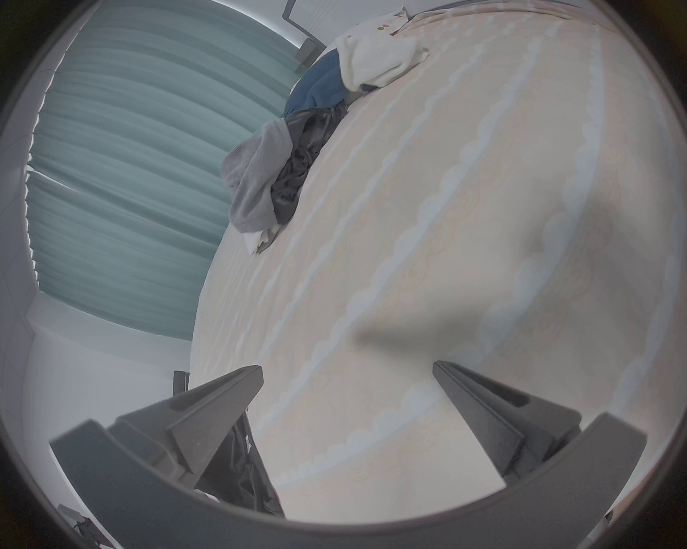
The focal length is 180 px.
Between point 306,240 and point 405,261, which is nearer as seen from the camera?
point 405,261

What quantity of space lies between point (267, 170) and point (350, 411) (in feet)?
1.06

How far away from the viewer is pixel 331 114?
285 mm

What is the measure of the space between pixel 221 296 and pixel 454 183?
0.66 m

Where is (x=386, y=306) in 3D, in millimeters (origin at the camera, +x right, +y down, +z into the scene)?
(29, 21, 122)

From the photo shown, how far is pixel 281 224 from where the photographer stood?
0.30 metres

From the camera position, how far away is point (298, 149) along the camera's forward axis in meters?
0.29

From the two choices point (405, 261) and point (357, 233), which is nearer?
point (405, 261)

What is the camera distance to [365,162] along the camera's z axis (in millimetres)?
189

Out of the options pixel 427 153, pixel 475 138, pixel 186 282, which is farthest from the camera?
pixel 186 282

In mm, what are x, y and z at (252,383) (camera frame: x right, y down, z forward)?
(-44, 53, 78)

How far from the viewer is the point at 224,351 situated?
375 millimetres

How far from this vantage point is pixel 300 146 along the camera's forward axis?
0.954 feet

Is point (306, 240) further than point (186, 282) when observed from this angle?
No

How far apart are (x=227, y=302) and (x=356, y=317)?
0.46 m

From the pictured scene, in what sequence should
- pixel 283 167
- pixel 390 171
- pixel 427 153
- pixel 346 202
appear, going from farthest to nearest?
pixel 283 167 > pixel 346 202 > pixel 390 171 > pixel 427 153

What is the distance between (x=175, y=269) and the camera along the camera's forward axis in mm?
1422

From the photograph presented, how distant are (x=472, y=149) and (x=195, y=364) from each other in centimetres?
119.3

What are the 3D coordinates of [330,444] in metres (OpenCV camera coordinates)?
(-0.010, 0.134, 0.115)

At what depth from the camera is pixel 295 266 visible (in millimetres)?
228

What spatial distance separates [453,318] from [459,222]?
0.06m

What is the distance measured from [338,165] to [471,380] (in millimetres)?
266

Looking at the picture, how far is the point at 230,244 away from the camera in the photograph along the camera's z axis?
704mm
